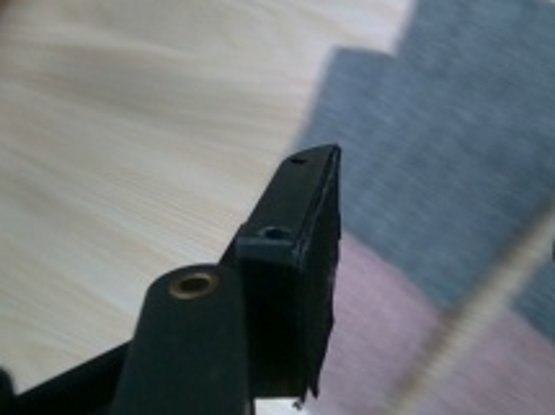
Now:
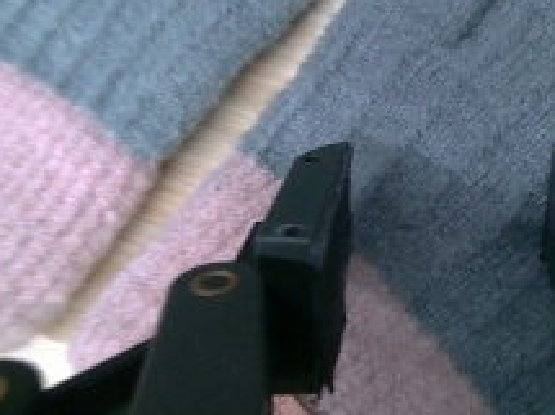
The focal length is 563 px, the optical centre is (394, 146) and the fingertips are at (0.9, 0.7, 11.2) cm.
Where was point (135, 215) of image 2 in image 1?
[437, 349]
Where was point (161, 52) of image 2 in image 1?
[454, 233]
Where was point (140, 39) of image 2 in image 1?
[438, 223]
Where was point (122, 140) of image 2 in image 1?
[424, 293]
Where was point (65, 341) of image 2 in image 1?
out of view
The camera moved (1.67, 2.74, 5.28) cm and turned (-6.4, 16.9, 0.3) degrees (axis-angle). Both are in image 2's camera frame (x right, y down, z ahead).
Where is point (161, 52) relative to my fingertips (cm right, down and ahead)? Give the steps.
Same point in image 1: (454, 233)
Lens distortion: small
Corrected for the turn = (454, 233) rotated by (6.4, -16.9, -0.3) degrees = (287, 170)
Shift in x = 287 - 161 = 126 px
Pixels from centre = 287 - 394 = -107 px
Depth = (focal length * move right - pixels from centre * move ahead) / shift = (563 * 1.67 - (-107) * 5.28) / 126 = (940.21 - (-564.96)) / 126 = 1505.17 / 126 = 11.9 cm
Right of the camera = (x - centre x) * depth / focal length = (161 - 394) * 11.9 / 563 = -4.9 cm
Down from the camera = (y - centre y) * depth / focal length = (52 - 146) * 11.9 / 563 = -2.0 cm
Offset = (right, down, depth) - fingertips = (-4.9, -2.0, 11.9) - (0.9, 0.7, 11.2) = (-5.8, -2.7, 0.7) cm
If I closed now, would that point be between the fingertips? no
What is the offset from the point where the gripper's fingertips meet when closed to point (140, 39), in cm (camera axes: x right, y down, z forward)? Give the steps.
Same point in image 1: (438, 223)
Lens distortion: small
Corrected for the turn = (438, 223) rotated by (6.4, -16.9, -0.3) degrees = (270, 160)
Shift in x = 270 - 140 = 130 px
Pixels from centre = 270 - 394 = -124 px
Depth = (focal length * move right - pixels from centre * move ahead) / shift = (563 * 1.67 - (-124) * 5.28) / 130 = (940.21 - (-654.72)) / 130 = 1594.93 / 130 = 12.3 cm
Right of the camera = (x - centre x) * depth / focal length = (140 - 394) * 12.3 / 563 = -5.5 cm
Down from the camera = (y - centre y) * depth / focal length = (39 - 146) * 12.3 / 563 = -2.3 cm
Offset = (right, down, depth) - fingertips = (-5.5, -2.3, 12.3) - (0.9, 0.7, 11.2) = (-6.4, -3.0, 1.1) cm
If I closed now, would that point be between the fingertips? no
